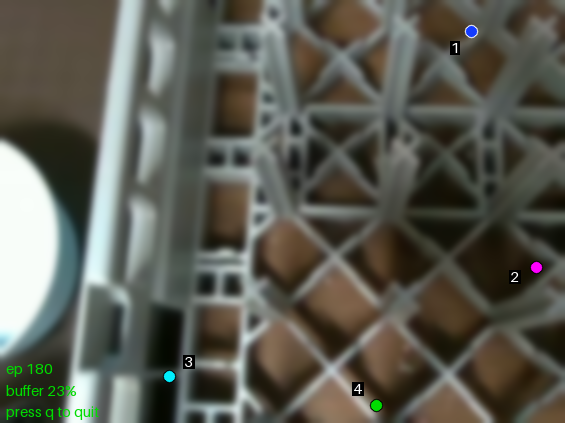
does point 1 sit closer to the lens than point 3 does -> no
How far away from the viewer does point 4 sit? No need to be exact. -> 0.26 m
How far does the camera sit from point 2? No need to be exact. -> 0.27 m
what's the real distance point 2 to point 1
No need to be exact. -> 0.14 m
